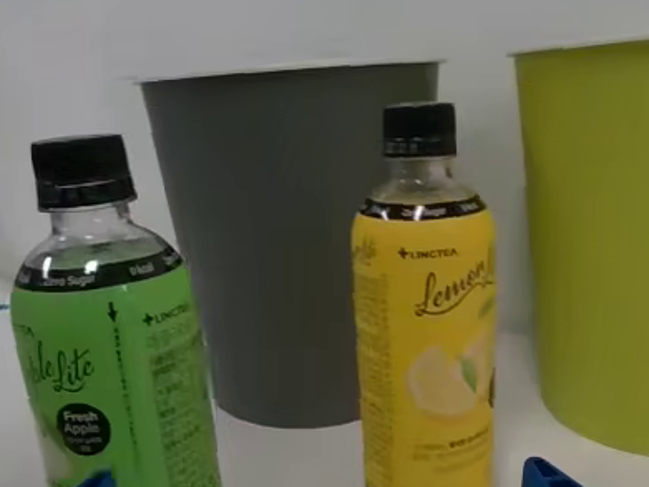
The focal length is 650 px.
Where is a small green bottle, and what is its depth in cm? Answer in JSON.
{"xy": [125, 426], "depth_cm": 21.3}
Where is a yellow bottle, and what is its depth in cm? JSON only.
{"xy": [422, 359], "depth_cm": 27.4}
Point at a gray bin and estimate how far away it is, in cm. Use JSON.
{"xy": [294, 235], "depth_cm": 38.1}
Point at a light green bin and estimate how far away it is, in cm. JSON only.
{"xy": [629, 235], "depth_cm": 33.5}
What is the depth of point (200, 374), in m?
0.23
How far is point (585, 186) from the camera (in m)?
0.34
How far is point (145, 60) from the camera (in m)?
0.64
